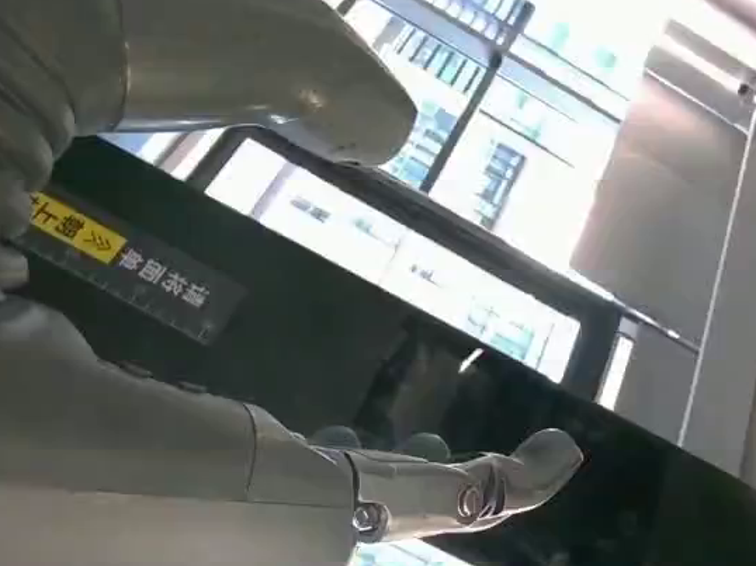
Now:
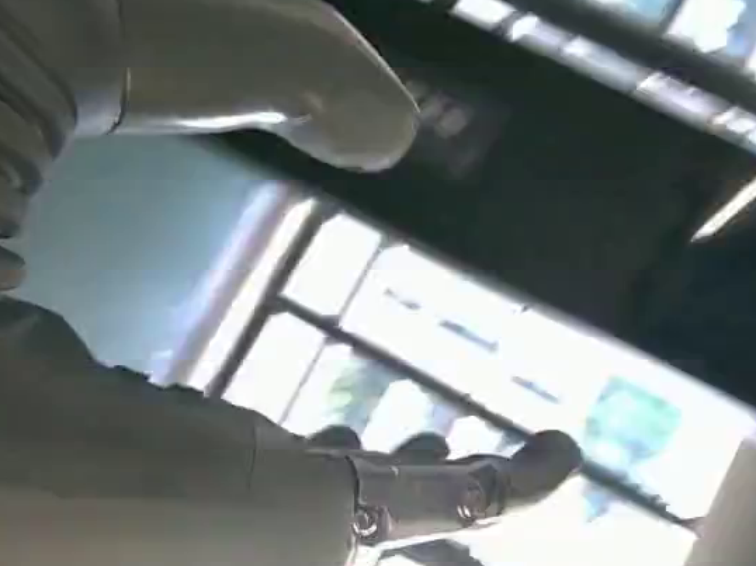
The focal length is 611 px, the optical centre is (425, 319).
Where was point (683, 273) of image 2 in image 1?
[400, 434]
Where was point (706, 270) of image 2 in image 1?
[418, 431]
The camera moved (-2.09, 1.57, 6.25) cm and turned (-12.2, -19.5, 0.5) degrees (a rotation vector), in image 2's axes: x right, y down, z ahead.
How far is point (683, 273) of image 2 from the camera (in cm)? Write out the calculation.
In image 1: (400, 434)
Lens distortion: small
Corrected for the turn = (400, 434) rotated by (12.2, 19.5, -0.5) degrees = (613, 303)
Disparity in x = 613 - 683 = -70 px
Pixels from centre = 613 - 425 = 188 px
Depth = (focal length * move right - pixels from centre * move ahead) / disparity = (611 * (-2.09) - 188 * 6.25) / (-70) = (-1276.99 - 1175) / (-70) = -2451.99 / (-70) = 35.0 cm
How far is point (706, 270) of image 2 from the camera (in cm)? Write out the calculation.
In image 1: (418, 431)
Lens distortion: small
Corrected for the turn = (418, 431) rotated by (12.2, 19.5, -0.5) degrees = (633, 300)
Disparity in x = 633 - 706 = -73 px
Pixels from centre = 633 - 425 = 208 px
Depth = (focal length * move right - pixels from centre * move ahead) / disparity = (611 * (-2.09) - 208 * 6.25) / (-73) = (-1276.99 - 1300) / (-73) = -2576.99 / (-73) = 35.3 cm
